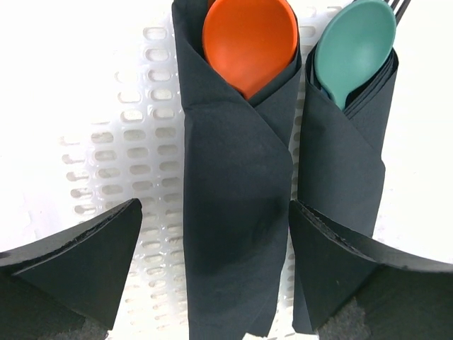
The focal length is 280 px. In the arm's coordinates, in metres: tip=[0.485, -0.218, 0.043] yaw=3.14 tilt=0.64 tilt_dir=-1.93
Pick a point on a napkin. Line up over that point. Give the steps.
Napkin: pixel (238, 169)
Going straight down, the gripper lands at: (215, 205)
Gap right in the picture ≈ 0.007 m
Gap up in the picture ≈ 0.025 m
Picture right, in the arm's axes = (cos(yaw), sin(yaw)) = (cos(3.14), sin(3.14)) = (-1.000, 0.002)
Picture up, in the arm's axes = (-sin(yaw), cos(yaw)) = (-0.002, -1.000)
Move = gap right * picture right + gap up * picture up = 0.007 * (-1.000, 0.002) + 0.025 * (-0.002, -1.000) = (-0.007, -0.025) m
Target = tip + move = (0.485, -0.218) + (-0.007, -0.025) = (0.478, -0.243) m
Length of the move = sqrt((-0.007)^2 + (-0.025)^2) = 0.026 m
Already lined up (within 0.02 m)? 0.026 >= 0.02, so no
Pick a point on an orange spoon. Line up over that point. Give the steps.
Orange spoon: pixel (249, 35)
Going straight down, the gripper lands at: (215, 205)
Gap right in the picture ≈ 0.011 m
Gap up in the picture ≈ 0.081 m
Picture right, in the arm's axes = (cos(yaw), sin(yaw)) = (cos(3.14), sin(3.14)) = (-1.000, 0.002)
Picture up, in the arm's axes = (-sin(yaw), cos(yaw)) = (-0.002, -1.000)
Move = gap right * picture right + gap up * picture up = 0.011 * (-1.000, 0.002) + 0.081 * (-0.002, -1.000) = (-0.011, -0.081) m
Target = tip + move = (0.485, -0.218) + (-0.011, -0.081) = (0.474, -0.299) m
Length of the move = sqrt((-0.011)^2 + (-0.081)^2) = 0.082 m
Already lined up (within 0.02 m)? 0.082 >= 0.02, so no
